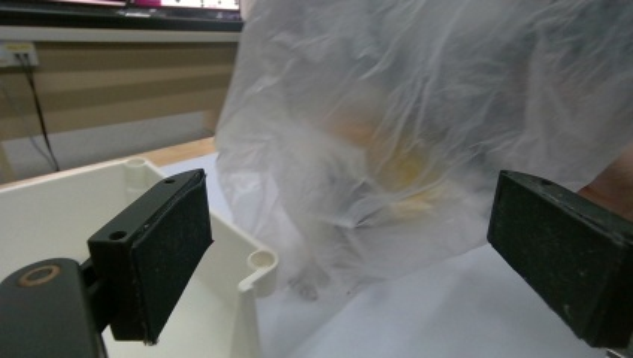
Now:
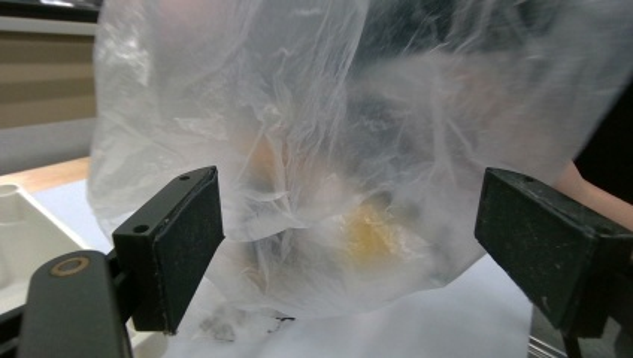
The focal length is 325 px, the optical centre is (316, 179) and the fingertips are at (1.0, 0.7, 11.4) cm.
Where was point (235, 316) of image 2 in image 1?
[317, 279]
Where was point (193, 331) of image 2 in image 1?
[284, 285]
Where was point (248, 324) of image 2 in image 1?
[331, 286]
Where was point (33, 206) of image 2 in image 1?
[157, 176]
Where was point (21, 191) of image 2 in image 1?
[148, 164]
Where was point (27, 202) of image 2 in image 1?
[153, 172]
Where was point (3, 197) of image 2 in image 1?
[135, 168]
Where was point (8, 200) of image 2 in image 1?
[138, 170]
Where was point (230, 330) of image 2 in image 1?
[313, 289]
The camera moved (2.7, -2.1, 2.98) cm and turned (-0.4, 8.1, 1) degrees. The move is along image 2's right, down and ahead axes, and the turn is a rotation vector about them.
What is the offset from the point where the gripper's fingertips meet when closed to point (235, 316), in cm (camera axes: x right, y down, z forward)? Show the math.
In image 1: (317, 279)
Lens distortion: small
Without the rotation = (317, 279) rotated by (0.4, -8.1, -1) degrees = (273, 278)
Disparity in x = 273 − 235 = 38 px
Pixels from centre = 273 − 316 = -43 px
Depth = (focal length × move right − pixels from centre × move ahead) ÷ disparity = (325 × 2.7 − (-43) × 2.98) ÷ 38 = (877.5 − (-128.14)) ÷ 38 = 1005.64 ÷ 38 = 26.5 cm
Right of the camera ≈ -6.7 cm
Down from the camera ≈ 11.4 cm
Offset = (right, down, depth) − fingertips = (-6.7, 11.4, 26.5) − (1.0, 0.7, 11.4) = (-7.7, 10.7, 15.1) cm
Between the fingers? no
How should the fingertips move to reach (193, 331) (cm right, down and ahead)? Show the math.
In image 1: (284, 285)
Lens distortion: small
Without the rotation = (284, 285) rotated by (0.4, -8.1, -1) degrees = (239, 286)
Disparity in x = 239 − 193 = 46 px
Pixels from centre = 239 − 316 = -77 px
Depth = (focal length × move right − pixels from centre × move ahead) ÷ disparity = (325 × 2.7 − (-77) × 2.98) ÷ 46 = (877.5 − (-229.46)) ÷ 46 = 1106.96 ÷ 46 = 24.1 cm
Right of the camera ≈ -9.2 cm
Down from the camera ≈ 11.4 cm
Offset = (right, down, depth) − fingertips = (-9.2, 11.4, 24.1) − (1.0, 0.7, 11.4) = (-10.2, 10.7, 12.7) cm
Between the fingers? no
